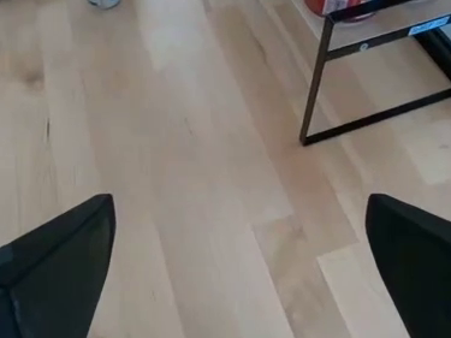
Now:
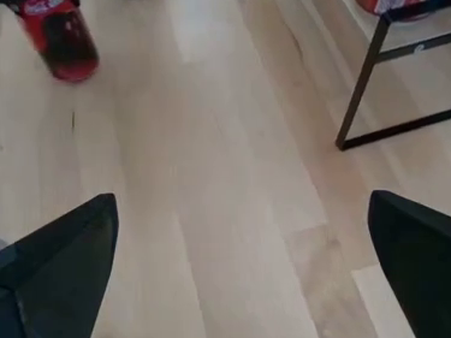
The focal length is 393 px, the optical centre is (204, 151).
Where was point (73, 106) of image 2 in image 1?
[48, 112]
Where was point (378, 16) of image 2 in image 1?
[324, 17]
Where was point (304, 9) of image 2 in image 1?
[267, 16]
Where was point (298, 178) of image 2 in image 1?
[265, 173]
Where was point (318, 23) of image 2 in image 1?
[280, 29]
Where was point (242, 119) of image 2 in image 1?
[211, 120]
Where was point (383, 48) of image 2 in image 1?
[330, 47]
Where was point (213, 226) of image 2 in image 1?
[185, 222]
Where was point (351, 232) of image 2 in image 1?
[315, 221]
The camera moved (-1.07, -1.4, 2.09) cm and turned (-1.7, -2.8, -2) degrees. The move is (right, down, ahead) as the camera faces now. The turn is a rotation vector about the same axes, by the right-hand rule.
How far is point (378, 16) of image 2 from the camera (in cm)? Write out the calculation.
Match in image 1: (324, 17)
Lens distortion: small
Corrected for the turn = (324, 17) rotated by (1.7, 2.8, 2) degrees = (352, 6)
Disparity in x = 352 − 378 = -26 px
Pixels from centre = 352 − 204 = 148 px
Depth = (focal length × move right − pixels from centre × move ahead) / disparity = (393 × (-1.07) − 148 × 2.09) / (-26) = (-420.51 − 309.32) / (-26) = -729.83 / (-26) = 28.1 cm
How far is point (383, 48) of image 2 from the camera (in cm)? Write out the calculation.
Match in image 1: (330, 47)
Lens distortion: small
Corrected for the turn = (330, 47) rotated by (1.7, 2.8, 2) degrees = (357, 37)
Disparity in x = 357 − 383 = -26 px
Pixels from centre = 357 − 204 = 153 px
Depth = (focal length × move right − pixels from centre × move ahead) / disparity = (393 × (-1.07) − 153 × 2.09) / (-26) = (-420.51 − 319.77) / (-26) = -740.28 / (-26) = 28.5 cm
